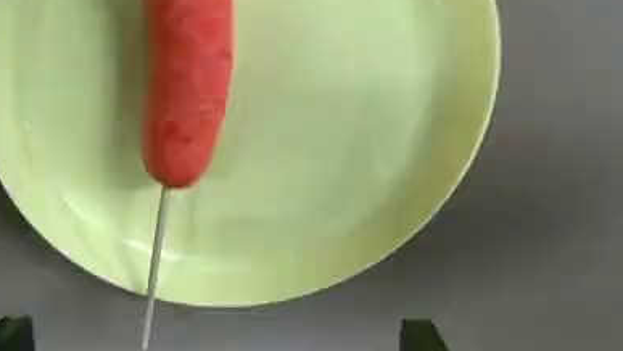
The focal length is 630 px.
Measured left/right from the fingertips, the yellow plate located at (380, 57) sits 5.5 cm to the right.
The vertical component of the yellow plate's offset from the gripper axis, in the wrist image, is 6.7 cm up.
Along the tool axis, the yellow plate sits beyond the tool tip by 9.0 cm.
